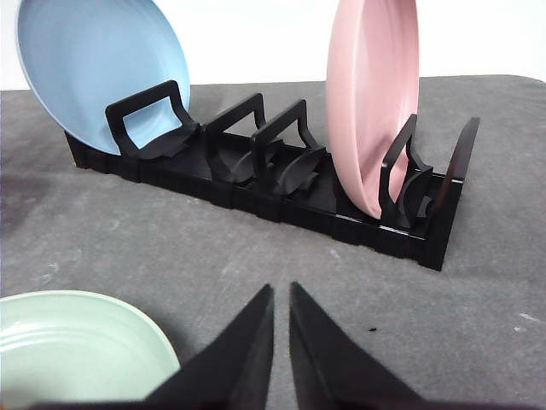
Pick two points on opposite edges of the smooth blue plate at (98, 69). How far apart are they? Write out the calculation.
Real size ≈ 18.7 cm
Edge pixels: (26, 77), (188, 77)
Apparent size = 188 − 26 = 162 px
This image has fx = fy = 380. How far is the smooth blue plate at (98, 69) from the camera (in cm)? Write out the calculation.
Distance from the camera = focal length × real size ÷ apparent size = 380 × 18.7 ÷ 162 = 43.9 cm
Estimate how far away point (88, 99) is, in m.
0.411
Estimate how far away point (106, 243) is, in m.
0.330
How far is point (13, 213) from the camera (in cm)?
37.0
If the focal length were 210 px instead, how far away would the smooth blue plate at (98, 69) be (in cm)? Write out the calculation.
Distance from the camera = focal length × real size ÷ apparent size = 210 × 18.7 ÷ 162 = 24.2 cm
